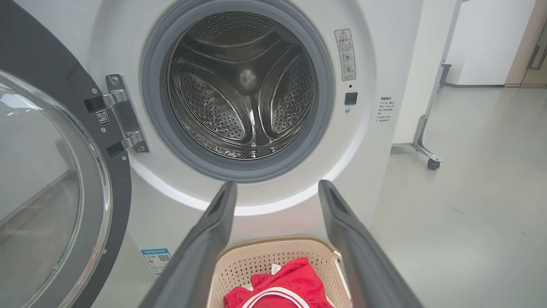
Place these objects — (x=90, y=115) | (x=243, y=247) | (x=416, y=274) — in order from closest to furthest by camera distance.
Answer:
1. (x=90, y=115)
2. (x=243, y=247)
3. (x=416, y=274)

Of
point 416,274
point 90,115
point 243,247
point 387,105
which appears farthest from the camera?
point 416,274

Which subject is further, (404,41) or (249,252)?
(249,252)

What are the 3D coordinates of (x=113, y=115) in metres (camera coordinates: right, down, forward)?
(-0.253, -0.078, 0.322)

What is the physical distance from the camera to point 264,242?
51.7 cm

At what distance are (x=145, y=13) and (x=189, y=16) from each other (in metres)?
0.064

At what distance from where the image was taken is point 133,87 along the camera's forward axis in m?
0.343

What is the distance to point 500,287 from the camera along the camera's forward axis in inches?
25.62

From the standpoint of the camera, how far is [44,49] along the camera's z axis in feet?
0.725

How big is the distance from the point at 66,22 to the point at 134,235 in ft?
1.401

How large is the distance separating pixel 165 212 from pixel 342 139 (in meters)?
0.407

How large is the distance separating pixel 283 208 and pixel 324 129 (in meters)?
0.205

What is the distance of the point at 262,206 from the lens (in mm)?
487

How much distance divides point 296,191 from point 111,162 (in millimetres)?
342

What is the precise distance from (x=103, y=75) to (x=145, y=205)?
0.263 metres

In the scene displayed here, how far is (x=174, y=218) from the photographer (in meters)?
0.471

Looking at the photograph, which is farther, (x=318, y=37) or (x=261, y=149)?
(x=261, y=149)

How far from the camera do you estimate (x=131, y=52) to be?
31.6cm

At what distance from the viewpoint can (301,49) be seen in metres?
0.363

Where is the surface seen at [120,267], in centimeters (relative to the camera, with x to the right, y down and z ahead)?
(-38.4, 25.6, 51.0)

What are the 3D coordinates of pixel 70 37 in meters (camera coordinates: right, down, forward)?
(-0.293, -0.183, 0.283)

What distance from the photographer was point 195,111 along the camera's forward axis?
17.80 inches
